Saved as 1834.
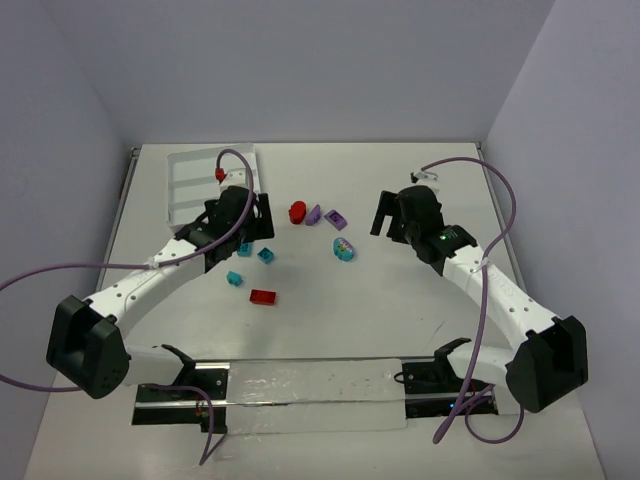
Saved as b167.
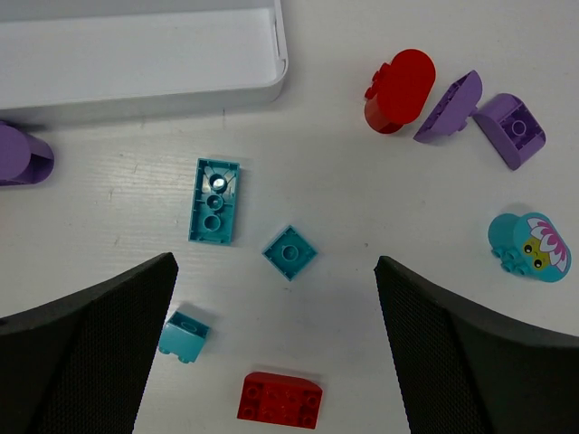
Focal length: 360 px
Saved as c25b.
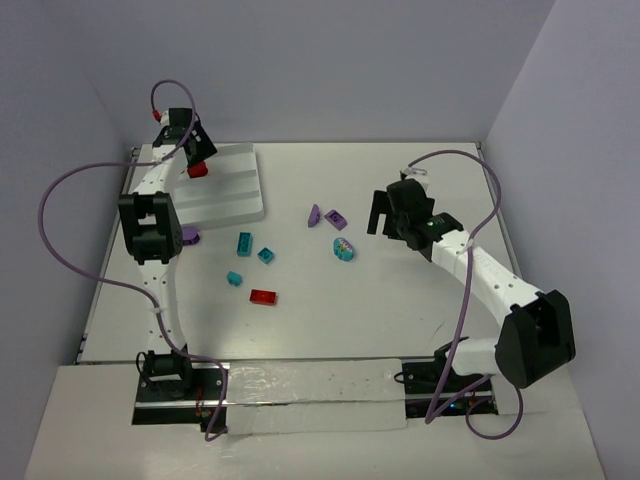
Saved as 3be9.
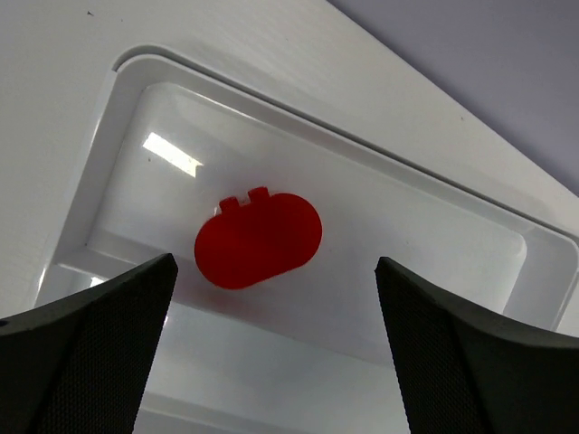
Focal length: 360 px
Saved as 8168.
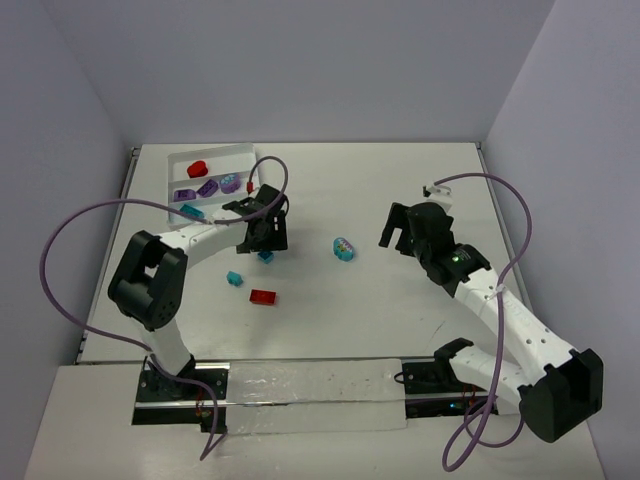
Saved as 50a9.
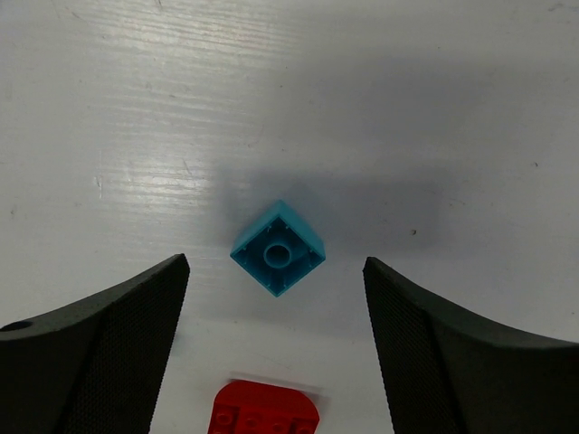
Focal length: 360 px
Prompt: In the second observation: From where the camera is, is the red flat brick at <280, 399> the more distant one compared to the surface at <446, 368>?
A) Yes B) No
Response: A

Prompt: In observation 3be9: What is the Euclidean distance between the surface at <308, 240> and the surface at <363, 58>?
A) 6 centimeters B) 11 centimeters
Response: B

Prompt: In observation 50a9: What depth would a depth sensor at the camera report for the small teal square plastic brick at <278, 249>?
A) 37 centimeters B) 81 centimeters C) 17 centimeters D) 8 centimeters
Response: C

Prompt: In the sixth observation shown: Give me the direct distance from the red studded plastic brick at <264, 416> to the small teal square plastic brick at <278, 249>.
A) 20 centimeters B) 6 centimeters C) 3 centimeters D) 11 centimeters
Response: D

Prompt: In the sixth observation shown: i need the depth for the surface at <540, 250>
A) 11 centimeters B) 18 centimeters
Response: B

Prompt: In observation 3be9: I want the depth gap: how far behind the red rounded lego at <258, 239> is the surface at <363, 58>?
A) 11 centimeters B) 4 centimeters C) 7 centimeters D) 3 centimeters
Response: D

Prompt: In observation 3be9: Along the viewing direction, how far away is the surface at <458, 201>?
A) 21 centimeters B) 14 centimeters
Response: A

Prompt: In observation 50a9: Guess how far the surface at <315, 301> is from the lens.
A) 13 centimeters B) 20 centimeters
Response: B

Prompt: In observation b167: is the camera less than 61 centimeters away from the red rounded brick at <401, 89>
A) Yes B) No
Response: A

